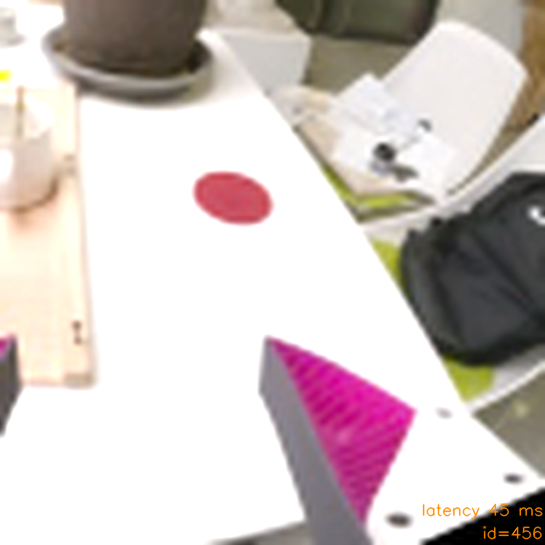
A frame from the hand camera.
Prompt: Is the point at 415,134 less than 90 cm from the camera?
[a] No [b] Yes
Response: a

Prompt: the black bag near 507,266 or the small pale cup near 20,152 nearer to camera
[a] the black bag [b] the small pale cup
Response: b

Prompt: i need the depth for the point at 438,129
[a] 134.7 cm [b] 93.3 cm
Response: a

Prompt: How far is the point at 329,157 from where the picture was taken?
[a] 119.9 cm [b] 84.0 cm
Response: a

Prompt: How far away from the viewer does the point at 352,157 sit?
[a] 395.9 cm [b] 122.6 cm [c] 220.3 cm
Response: b

